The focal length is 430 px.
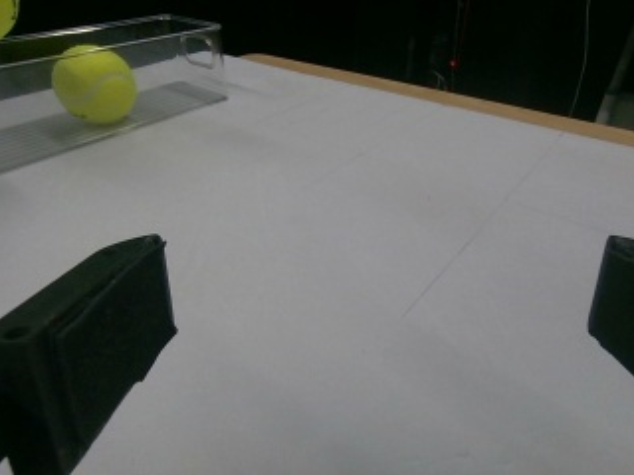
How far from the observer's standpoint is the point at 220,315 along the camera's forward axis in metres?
0.209

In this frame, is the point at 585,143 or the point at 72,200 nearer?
the point at 72,200

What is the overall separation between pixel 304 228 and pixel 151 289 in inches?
7.28

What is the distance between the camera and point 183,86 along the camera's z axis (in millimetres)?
422

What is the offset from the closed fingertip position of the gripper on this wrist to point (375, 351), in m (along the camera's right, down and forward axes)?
(0.010, 0.044, 0.076)

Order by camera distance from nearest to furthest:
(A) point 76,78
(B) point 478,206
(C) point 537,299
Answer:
1. (C) point 537,299
2. (B) point 478,206
3. (A) point 76,78

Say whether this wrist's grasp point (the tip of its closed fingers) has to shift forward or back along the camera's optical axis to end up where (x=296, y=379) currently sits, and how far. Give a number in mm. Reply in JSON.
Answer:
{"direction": "forward", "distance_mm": 66}

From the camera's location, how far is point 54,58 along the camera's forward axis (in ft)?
1.095

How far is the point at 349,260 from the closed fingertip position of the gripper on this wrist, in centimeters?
12.8

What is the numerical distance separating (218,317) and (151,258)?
13.1 centimetres

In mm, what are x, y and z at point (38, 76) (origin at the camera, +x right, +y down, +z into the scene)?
(-206, -120, 330)

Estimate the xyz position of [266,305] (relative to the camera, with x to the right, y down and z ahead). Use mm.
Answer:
(-24, 33, 213)

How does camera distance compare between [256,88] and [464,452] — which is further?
[256,88]

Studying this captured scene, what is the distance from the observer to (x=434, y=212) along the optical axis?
0.276m

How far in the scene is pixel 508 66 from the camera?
5.085 feet

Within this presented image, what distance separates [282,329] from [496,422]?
3.83 inches

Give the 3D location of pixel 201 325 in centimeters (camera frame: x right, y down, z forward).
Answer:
(-5.4, 4.1, 20.5)

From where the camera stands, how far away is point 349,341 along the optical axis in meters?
0.193

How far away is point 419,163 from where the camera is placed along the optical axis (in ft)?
1.094

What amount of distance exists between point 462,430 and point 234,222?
177 mm

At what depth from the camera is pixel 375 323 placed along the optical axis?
0.658 ft

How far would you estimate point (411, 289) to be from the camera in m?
0.218

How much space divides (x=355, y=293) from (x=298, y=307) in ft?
0.098

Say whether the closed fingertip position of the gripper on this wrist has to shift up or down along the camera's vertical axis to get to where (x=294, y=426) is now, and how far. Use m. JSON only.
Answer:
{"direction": "down", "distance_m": 0.064}

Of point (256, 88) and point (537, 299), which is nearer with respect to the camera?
point (537, 299)

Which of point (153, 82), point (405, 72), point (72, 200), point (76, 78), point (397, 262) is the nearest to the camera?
point (397, 262)
